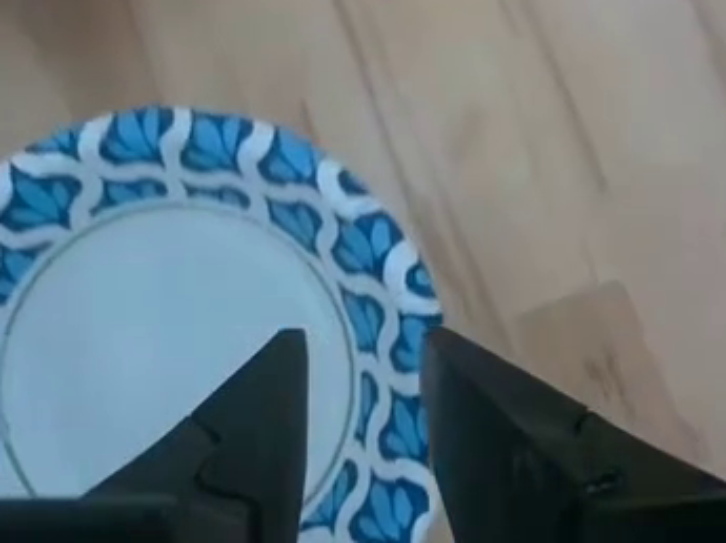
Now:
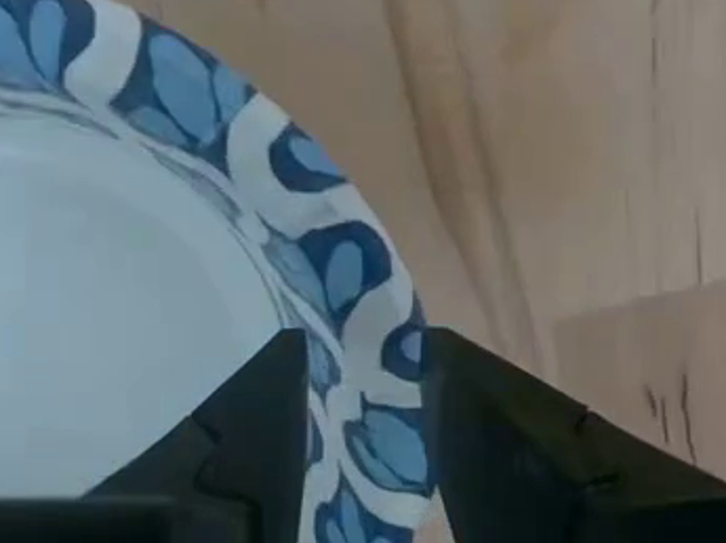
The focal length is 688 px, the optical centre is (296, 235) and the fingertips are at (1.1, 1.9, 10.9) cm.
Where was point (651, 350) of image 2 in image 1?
[582, 333]
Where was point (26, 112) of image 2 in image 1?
[196, 198]
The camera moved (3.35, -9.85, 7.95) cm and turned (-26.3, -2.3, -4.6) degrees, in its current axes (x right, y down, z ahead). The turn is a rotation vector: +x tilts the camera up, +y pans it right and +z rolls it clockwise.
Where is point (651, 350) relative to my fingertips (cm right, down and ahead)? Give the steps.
Same point in image 1: (582, 333)
Lens distortion: small
Corrected for the turn = (582, 333) rotated by (26.3, 2.3, 4.6) degrees = (630, 34)
Disparity in y = 34 - 350 = -316 px
Pixels from centre = 34 - 235 = -201 px
Depth = (focal length * move down - pixels from centre * move ahead) / disparity = (688 * (-9.85) - (-201) * 7.95) / (-316) = (-6776.8 - (-1597.95)) / (-316) = -5178.85 / (-316) = 16.4 cm
Right of the camera = (x - centre x) * depth / focal length = (651 - 296) * 16.4 / 688 = 8.5 cm
Down from the camera = (y - centre y) * depth / focal length = (350 - 235) * 16.4 / 688 = 2.7 cm
From the fingertips = (right, down, depth) - fingertips = (8.5, 2.7, 16.4) - (1.1, 1.9, 10.9) = (7.4, 0.8, 5.5) cm
Would the fingertips close on that exact spot? no
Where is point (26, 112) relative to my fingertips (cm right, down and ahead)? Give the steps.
Same point in image 1: (196, 198)
Lens distortion: small
Corrected for the turn = (196, 198) rotated by (26.3, 2.3, 4.6) degrees = (230, -159)
Disparity in y = -159 - 112 = -271 px
Pixels from centre = -159 - 235 = -394 px
Depth = (focal length * move down - pixels from centre * move ahead) / disparity = (688 * (-9.85) - (-394) * 7.95) / (-271) = (-6776.8 - (-3132.3)) / (-271) = -3644.5 / (-271) = 13.4 cm
Right of the camera = (x - centre x) * depth / focal length = (26 - 296) * 13.4 / 688 = -5.3 cm
Down from the camera = (y - centre y) * depth / focal length = (112 - 235) * 13.4 / 688 = -2.4 cm
From the fingertips = (right, down, depth) - fingertips = (-5.3, -2.4, 13.4) - (1.1, 1.9, 10.9) = (-6.4, -4.3, 2.5) cm
Would the fingertips close on that exact spot? no
